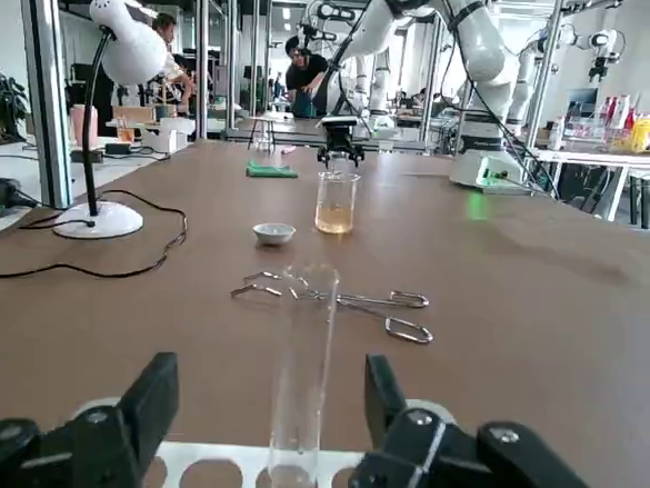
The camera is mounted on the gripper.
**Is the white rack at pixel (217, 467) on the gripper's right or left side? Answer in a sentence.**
Relative to my fingers, the white rack at pixel (217, 467) is on my left.

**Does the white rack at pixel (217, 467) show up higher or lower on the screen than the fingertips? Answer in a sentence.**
In the image, the white rack at pixel (217, 467) appears lower than the fingertips.

